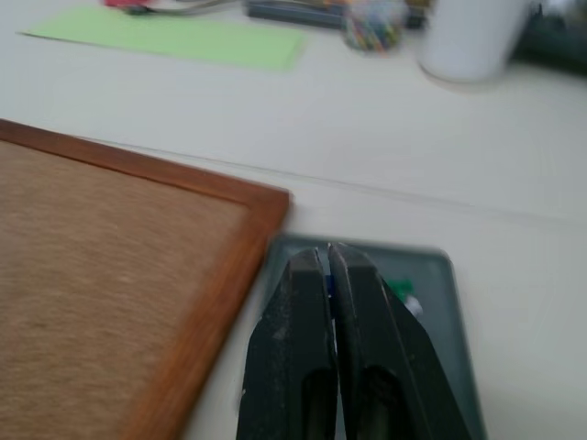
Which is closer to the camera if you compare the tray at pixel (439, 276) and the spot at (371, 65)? the tray at pixel (439, 276)
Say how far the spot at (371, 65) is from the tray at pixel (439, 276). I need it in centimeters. 24.8 cm
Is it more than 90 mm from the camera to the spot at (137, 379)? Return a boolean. true
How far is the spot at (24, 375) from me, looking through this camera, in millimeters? 138 mm
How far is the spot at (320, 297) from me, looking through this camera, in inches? 2.8 in
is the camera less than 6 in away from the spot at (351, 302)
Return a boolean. true
